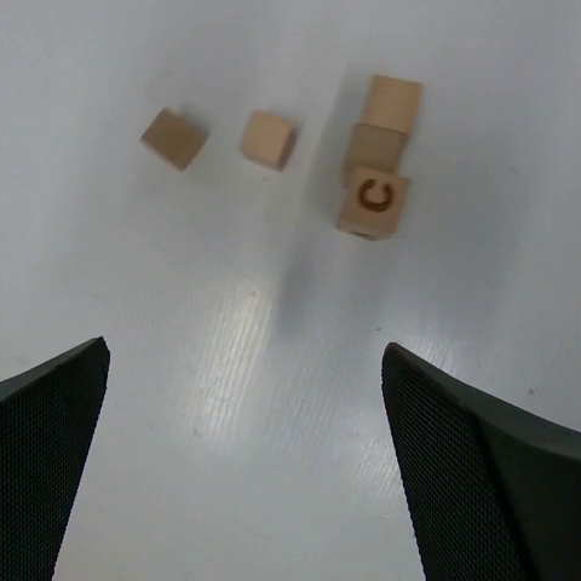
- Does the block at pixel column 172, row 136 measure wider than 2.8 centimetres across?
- yes
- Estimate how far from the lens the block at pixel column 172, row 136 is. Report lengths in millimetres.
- ~337 millimetres
